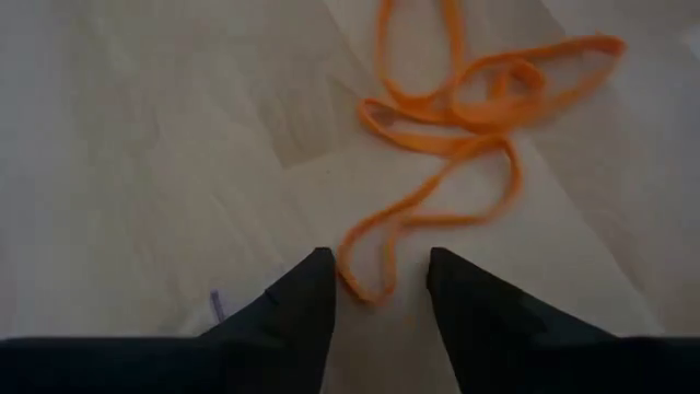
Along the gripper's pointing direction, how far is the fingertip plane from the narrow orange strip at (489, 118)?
2.8 cm more.
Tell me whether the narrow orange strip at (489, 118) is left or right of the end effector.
Right, that's it.
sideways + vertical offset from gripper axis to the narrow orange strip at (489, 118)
It's 3.7 cm right and 4.0 cm up in the gripper's frame.
